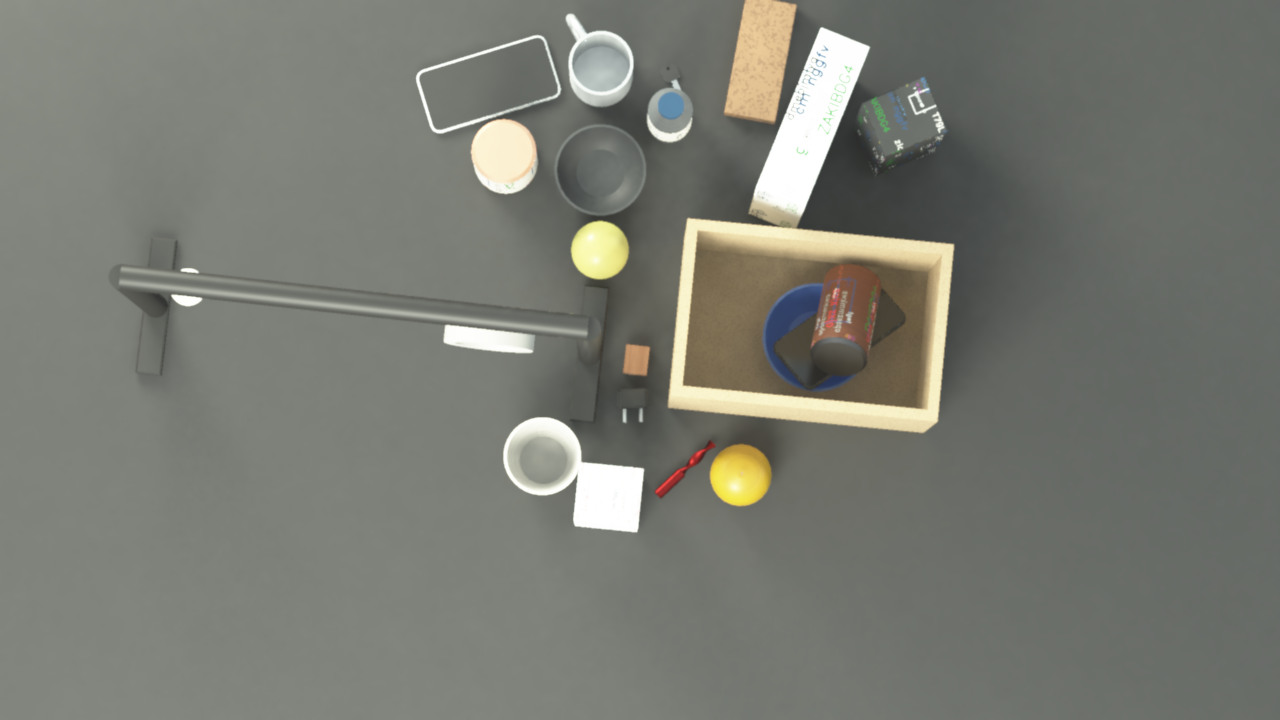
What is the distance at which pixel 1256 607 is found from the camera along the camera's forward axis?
520.1cm

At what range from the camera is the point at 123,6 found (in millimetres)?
5243

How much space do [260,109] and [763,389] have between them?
0.68m

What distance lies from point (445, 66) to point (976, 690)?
957mm

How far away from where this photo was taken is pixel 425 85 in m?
5.23

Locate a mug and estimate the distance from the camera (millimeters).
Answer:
(599, 66), 5238 millimeters

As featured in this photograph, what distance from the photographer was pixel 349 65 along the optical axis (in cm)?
524.0

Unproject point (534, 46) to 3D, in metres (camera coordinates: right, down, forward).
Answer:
(-0.124, -0.368, 5.235)

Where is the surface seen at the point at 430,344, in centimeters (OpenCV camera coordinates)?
(-24.5, -1.8, 521.7)

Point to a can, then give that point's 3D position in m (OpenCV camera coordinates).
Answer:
(845,320), at (0.233, -0.045, 5.058)

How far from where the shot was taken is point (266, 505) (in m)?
5.20

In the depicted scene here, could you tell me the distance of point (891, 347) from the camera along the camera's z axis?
521.7 cm

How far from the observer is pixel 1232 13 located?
17.230 ft

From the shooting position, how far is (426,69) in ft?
17.17

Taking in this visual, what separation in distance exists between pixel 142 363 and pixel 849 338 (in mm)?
832

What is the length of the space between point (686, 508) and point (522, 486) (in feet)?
0.70
